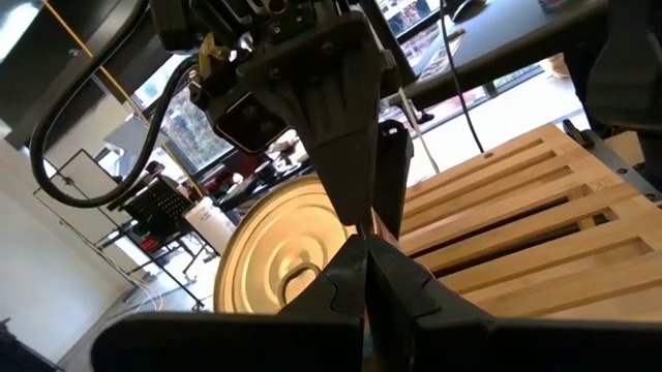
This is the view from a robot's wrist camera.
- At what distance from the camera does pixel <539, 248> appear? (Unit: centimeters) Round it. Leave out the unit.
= 20
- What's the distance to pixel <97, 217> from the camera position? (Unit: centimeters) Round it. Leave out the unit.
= 366
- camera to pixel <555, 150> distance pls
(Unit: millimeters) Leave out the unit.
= 250
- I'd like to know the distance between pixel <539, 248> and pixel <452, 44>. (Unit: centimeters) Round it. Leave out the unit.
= 78
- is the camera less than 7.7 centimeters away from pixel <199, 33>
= nope
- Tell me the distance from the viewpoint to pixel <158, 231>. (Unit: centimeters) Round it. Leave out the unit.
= 220
